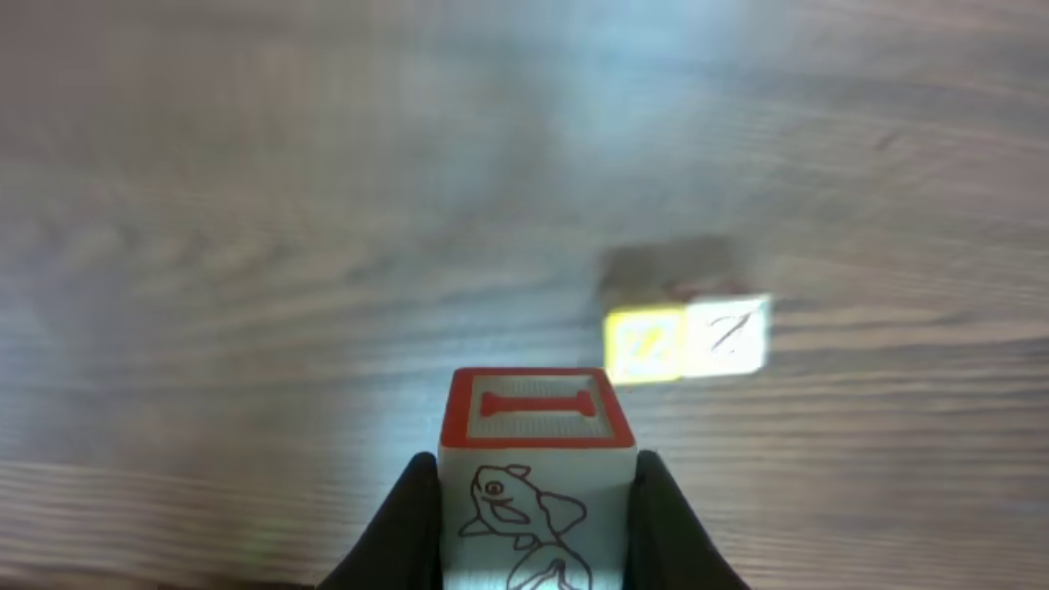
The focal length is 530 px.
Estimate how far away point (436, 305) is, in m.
0.234
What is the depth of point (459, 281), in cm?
23.0
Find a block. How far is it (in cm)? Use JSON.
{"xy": [536, 458], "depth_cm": 8.1}
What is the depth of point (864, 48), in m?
0.201
